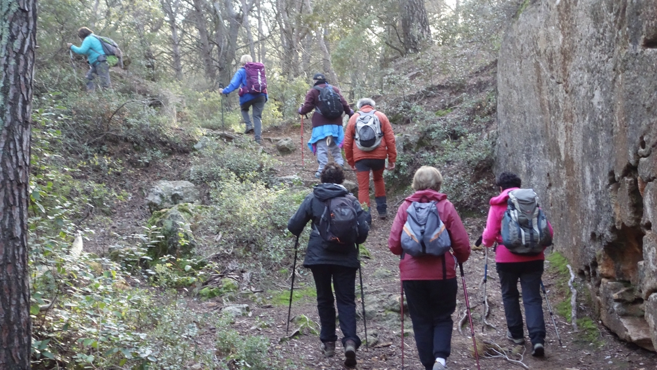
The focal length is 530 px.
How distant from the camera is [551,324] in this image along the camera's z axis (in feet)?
20.2

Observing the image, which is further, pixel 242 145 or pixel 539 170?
pixel 242 145

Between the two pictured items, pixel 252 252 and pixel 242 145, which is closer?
pixel 252 252

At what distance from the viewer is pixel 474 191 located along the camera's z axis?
995 cm

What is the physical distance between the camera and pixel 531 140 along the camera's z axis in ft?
26.5

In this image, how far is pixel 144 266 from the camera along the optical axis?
7.36 meters

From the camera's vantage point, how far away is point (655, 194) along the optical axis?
4.47m

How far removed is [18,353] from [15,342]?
7cm

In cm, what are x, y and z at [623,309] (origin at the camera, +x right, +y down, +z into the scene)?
(290, 122, 527)

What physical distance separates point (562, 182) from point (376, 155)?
127 inches

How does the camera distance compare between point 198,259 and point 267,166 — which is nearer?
point 198,259

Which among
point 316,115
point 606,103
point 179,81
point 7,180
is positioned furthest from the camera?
point 179,81

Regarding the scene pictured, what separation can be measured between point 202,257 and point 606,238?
5.01 metres

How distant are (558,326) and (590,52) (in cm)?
304

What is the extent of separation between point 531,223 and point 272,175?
6.53m

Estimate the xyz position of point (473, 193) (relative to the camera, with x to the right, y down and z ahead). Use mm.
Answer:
(2690, 152, 9930)

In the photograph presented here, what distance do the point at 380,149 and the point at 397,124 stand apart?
403cm

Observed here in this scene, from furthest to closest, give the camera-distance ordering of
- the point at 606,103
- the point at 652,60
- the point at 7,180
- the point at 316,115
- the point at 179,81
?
the point at 179,81, the point at 316,115, the point at 606,103, the point at 652,60, the point at 7,180

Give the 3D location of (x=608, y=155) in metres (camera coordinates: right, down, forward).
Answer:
(2.81, -0.30, 5.38)

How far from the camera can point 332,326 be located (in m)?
5.40

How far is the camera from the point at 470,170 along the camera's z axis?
33.5ft

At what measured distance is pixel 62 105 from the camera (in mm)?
10188

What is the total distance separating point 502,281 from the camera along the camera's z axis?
575cm
